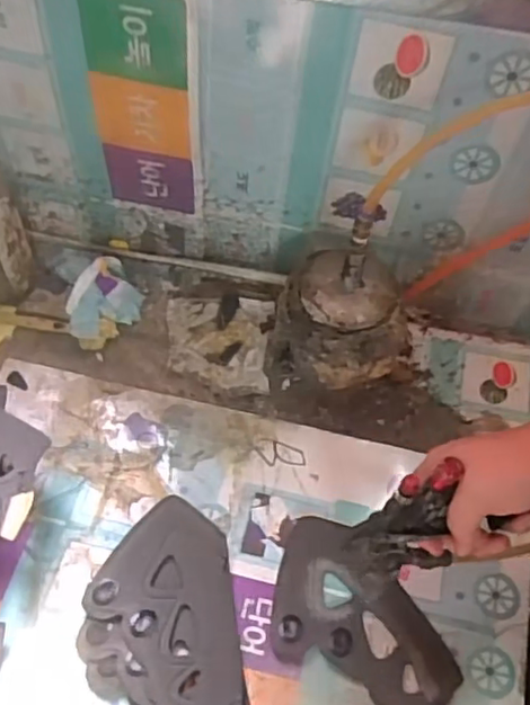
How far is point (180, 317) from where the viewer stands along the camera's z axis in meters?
0.723

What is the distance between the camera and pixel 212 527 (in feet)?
1.960

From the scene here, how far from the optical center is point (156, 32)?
561 millimetres

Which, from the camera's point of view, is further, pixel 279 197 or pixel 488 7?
pixel 279 197

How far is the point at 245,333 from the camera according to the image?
2.353ft

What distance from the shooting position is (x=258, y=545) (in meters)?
0.607

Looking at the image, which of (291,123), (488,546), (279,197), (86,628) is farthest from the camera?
(279,197)

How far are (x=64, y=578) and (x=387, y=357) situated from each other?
0.345m

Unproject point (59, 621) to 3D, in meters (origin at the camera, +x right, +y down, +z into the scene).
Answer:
(-0.172, 0.225, 0.553)

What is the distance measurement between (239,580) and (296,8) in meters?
0.455

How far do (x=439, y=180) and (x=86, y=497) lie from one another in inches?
16.77

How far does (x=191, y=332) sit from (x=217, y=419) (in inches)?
4.04

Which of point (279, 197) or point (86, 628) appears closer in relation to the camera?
point (86, 628)

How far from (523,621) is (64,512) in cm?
41.6

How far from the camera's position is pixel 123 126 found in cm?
63.7

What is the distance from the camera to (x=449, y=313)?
750mm

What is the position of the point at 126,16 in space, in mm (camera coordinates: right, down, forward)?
(-108, -260, 557)

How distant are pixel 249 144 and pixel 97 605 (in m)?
0.421

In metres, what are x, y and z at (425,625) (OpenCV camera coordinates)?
(0.137, 0.232, 0.566)

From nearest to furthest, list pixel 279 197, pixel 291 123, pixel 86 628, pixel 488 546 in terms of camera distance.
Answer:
1. pixel 488 546
2. pixel 86 628
3. pixel 291 123
4. pixel 279 197

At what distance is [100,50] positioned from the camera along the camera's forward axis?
0.583 m

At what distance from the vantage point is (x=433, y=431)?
2.208ft

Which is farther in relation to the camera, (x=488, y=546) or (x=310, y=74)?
(x=310, y=74)
